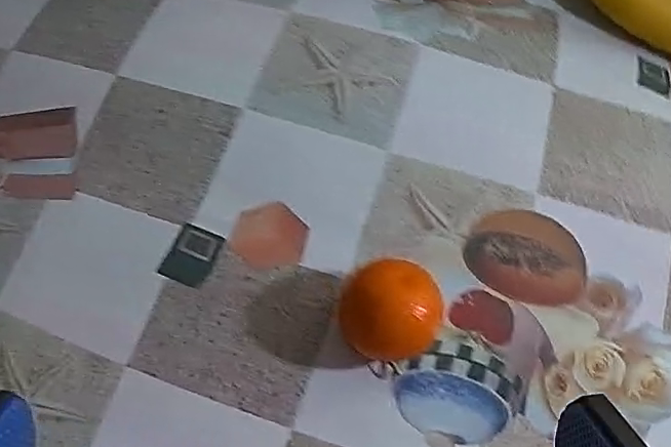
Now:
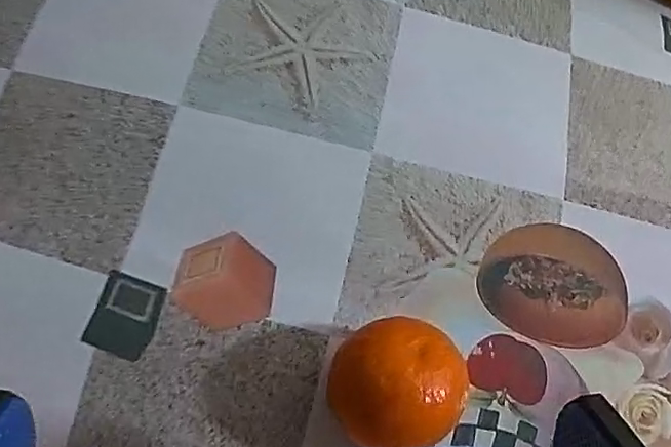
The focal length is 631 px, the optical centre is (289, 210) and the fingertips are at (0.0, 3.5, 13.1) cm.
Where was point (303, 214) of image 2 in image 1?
[331, 192]
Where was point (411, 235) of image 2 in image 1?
[413, 211]
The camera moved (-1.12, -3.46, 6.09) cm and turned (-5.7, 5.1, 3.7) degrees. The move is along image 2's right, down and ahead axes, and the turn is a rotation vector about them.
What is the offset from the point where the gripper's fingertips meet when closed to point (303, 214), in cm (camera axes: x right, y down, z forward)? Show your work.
Match in image 1: (331, 192)
Lens distortion: small
With the camera's turn undone = (331, 192) rotated by (5.7, -5.1, -3.7) degrees = (272, 128)
Disparity in y = 128 - 214 = -86 px
Pixels from centre = 128 - 210 = -82 px
Depth = (focal length * move down - pixels from centre * move ahead) / disparity = (631 * (-3.46) - (-82) * 6.09) / (-86) = (-2183.26 - (-499.38)) / (-86) = -1683.88 / (-86) = 19.6 cm
Right of the camera = (x - centre x) * depth / focal length = (303 - 289) * 19.6 / 631 = 0.4 cm
Down from the camera = (y - centre y) * depth / focal length = (214 - 210) * 19.6 / 631 = 0.1 cm
From the fingertips = (right, down, depth) - fingertips = (0.4, 0.1, 19.6) - (0.0, 3.5, 13.1) = (0.4, -3.4, 6.5) cm
If I closed now, would that point be between the fingertips? no
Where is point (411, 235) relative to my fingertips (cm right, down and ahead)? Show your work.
Match in image 1: (413, 211)
Lens distortion: small
With the camera's turn undone = (413, 211) rotated by (5.7, -5.1, -3.7) degrees = (354, 142)
Disparity in y = 142 - 235 = -93 px
Pixels from centre = 142 - 210 = -68 px
Depth = (focal length * move down - pixels from centre * move ahead) / disparity = (631 * (-3.46) - (-68) * 6.09) / (-93) = (-2183.26 - (-414.12)) / (-93) = -1769.14 / (-93) = 19.0 cm
Right of the camera = (x - centre x) * depth / focal length = (411 - 289) * 19.0 / 631 = 3.7 cm
Down from the camera = (y - centre y) * depth / focal length = (235 - 210) * 19.0 / 631 = 0.8 cm
From the fingertips = (right, down, depth) - fingertips = (3.7, 0.8, 19.0) - (0.0, 3.5, 13.1) = (3.7, -2.7, 5.9) cm
If I closed now, would that point be between the fingertips? no
